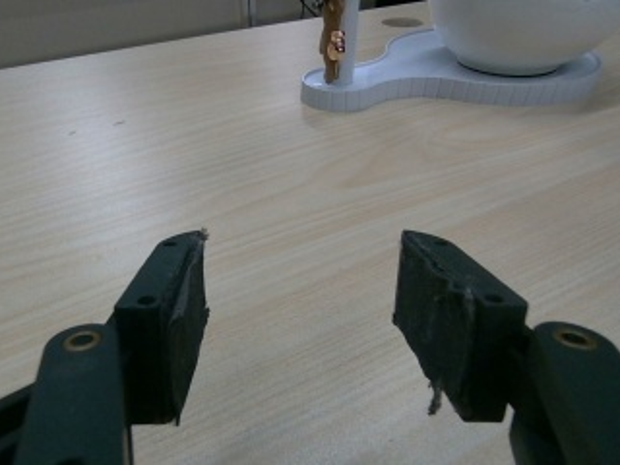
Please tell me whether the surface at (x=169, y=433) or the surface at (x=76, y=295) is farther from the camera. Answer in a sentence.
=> The surface at (x=76, y=295) is further.
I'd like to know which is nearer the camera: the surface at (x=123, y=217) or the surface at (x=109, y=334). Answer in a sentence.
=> That would be the surface at (x=109, y=334).
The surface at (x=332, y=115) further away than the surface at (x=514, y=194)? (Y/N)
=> Y
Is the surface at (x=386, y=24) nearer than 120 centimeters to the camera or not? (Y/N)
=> Y
